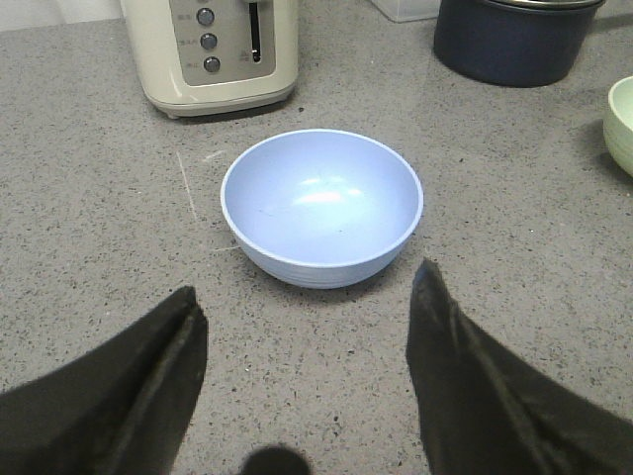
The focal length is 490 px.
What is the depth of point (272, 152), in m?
0.362
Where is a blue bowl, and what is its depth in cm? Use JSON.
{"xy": [321, 203], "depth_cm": 37.6}
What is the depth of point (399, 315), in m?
0.320
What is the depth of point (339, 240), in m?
0.357
